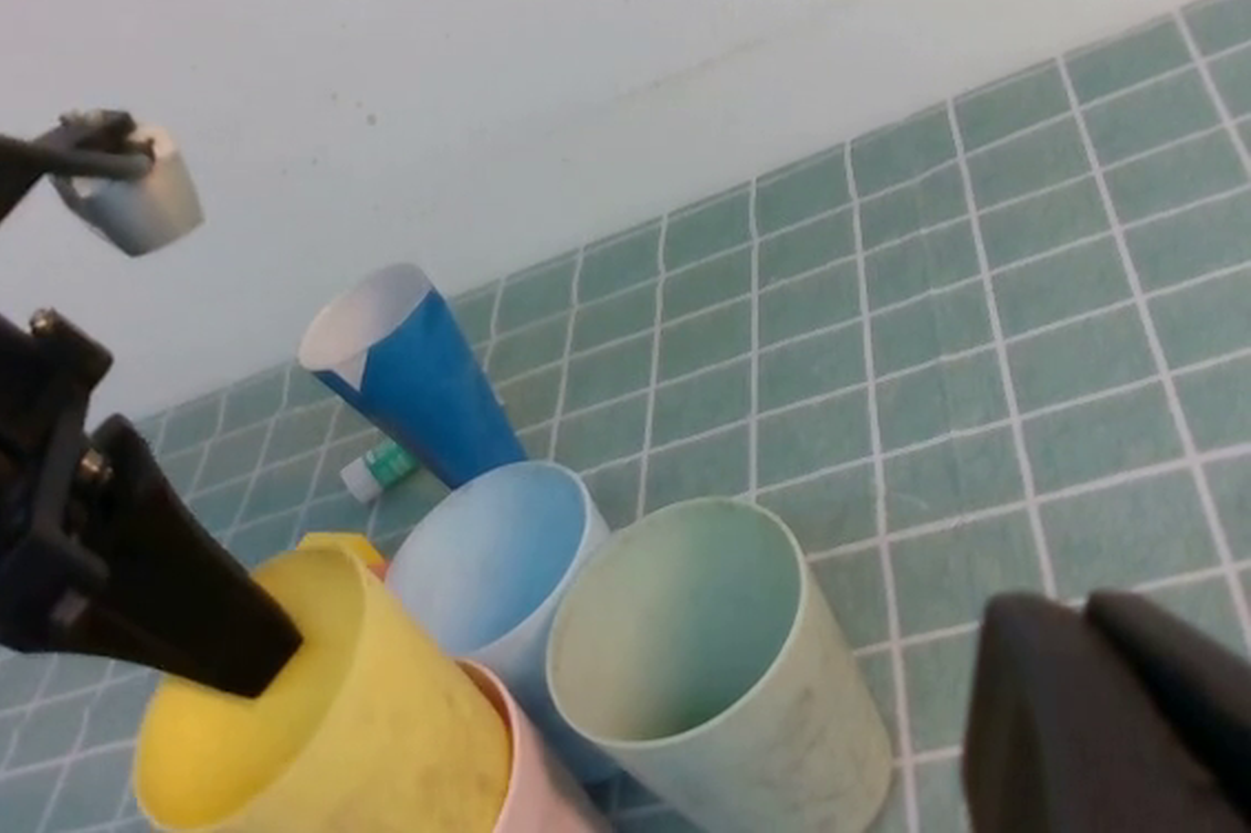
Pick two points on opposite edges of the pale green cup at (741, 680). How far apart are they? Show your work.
Physical size ≈ 7.6 cm
Edges: (601, 750), (841, 631)
Apparent size = sqrt((841 - 601)^2 + (750 - 631)^2) = 268 px
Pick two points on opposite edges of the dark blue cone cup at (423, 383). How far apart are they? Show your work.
Physical size ≈ 4.7 cm
Edges: (372, 421), (472, 348)
Apparent size = sqrt((472 - 372)^2 + (421 - 348)^2) = 124 px
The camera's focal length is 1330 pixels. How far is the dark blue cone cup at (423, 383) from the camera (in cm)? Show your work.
Distance from the camera = focal length * physical size / apparent size = 1330 * 4.7 / 124 = 50.4 cm
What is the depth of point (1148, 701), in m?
0.093
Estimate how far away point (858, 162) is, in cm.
64.1
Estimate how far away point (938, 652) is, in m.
0.430
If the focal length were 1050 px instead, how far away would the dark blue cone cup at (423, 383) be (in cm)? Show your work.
Distance from the camera = focal length * physical size / apparent size = 1050 * 4.7 / 124 = 39.8 cm
